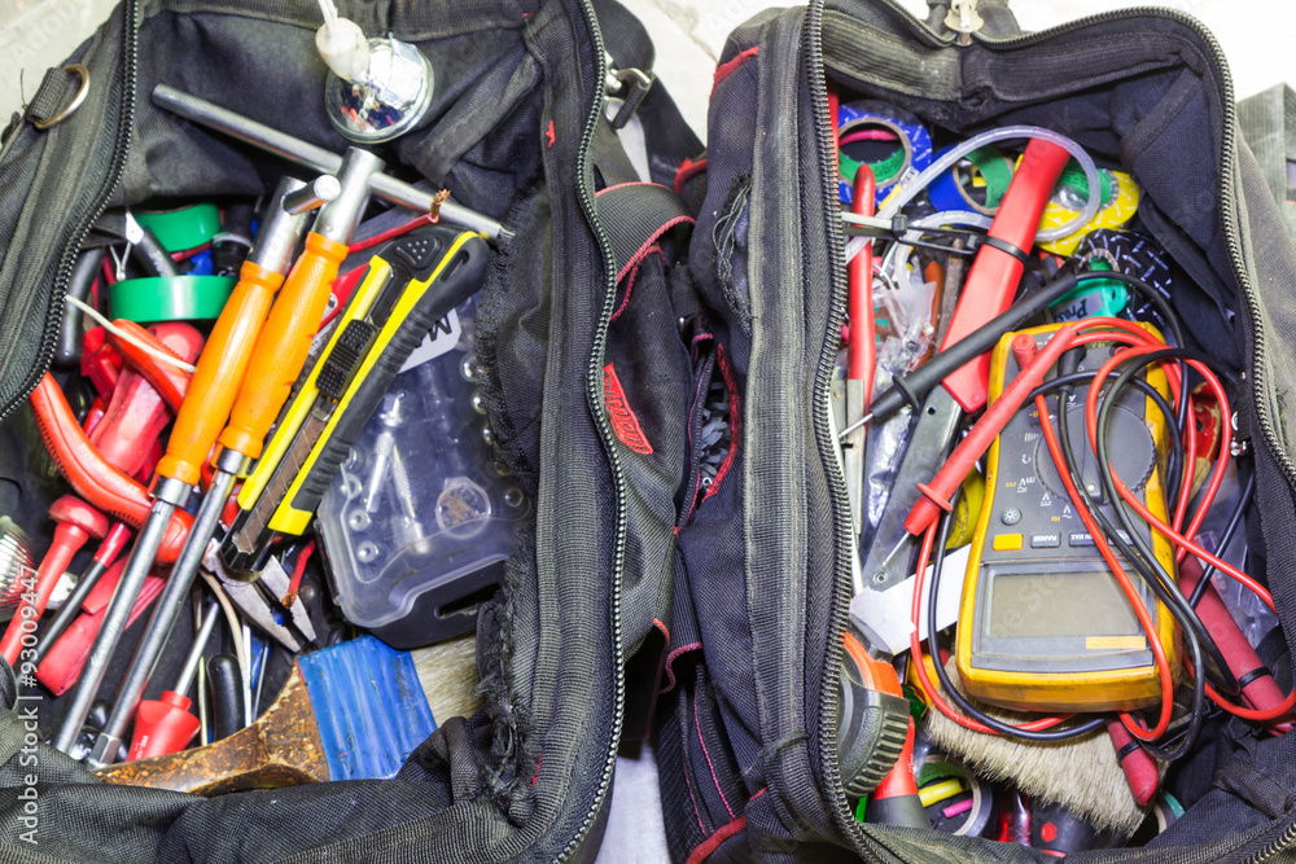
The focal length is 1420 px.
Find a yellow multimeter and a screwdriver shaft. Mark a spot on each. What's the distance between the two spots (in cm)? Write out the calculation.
Yellow multimeter: pixel (1056, 560), depth ≈ 63.0 cm
Screwdriver shaft: pixel (162, 623), depth ≈ 66.4 cm
Offset in the image plane ≈ 40.9 cm
Depth offset = 66.4 - 63.0 = 3.4 cm
Distance = √(offset in the image plane² + depth offset²) = √(40.9² + 3.4²) = 41.0 cm
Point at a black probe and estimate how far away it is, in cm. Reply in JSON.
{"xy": [988, 341], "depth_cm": 67.3}
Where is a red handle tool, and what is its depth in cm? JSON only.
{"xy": [1001, 263], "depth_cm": 68.5}
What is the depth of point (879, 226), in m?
0.683
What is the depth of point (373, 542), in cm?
69.2
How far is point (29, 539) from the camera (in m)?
0.680
